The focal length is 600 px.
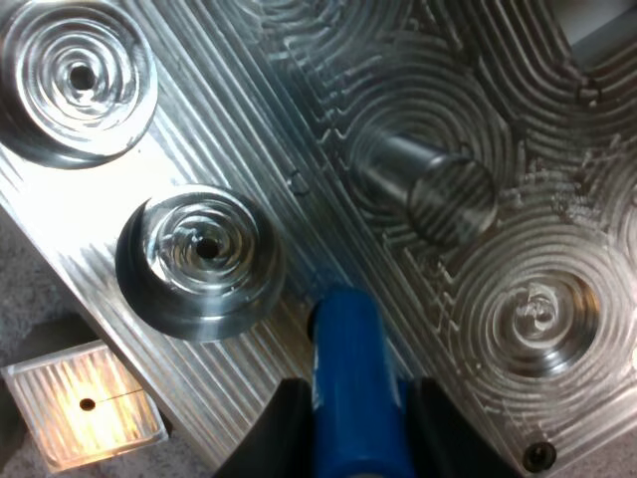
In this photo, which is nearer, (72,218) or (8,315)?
(72,218)

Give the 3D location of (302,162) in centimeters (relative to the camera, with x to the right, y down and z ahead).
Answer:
(-0.6, -2.1, 14.7)

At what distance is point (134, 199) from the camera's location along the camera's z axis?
0.145 meters

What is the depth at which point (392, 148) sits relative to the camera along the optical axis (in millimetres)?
140

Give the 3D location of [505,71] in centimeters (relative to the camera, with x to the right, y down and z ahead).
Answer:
(4.3, -4.2, 14.6)

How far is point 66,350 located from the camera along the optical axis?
0.183 metres

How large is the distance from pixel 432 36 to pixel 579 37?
0.039 meters

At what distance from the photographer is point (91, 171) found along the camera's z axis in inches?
5.60

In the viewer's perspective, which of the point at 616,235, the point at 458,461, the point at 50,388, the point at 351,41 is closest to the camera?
the point at 458,461

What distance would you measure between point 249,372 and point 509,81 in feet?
0.323

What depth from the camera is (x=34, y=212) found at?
143 millimetres

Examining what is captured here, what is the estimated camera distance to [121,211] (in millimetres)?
145

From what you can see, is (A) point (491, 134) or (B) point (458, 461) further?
(A) point (491, 134)

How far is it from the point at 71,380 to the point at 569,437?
0.149 m

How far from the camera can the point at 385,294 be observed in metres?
0.159

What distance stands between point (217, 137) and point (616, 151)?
10.0cm

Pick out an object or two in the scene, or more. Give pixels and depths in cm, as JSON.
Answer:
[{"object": "blue cylinder", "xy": [350, 383], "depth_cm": 10.6}, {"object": "round pocket", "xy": [199, 262], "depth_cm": 15.6}]

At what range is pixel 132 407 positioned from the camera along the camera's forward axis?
190 mm
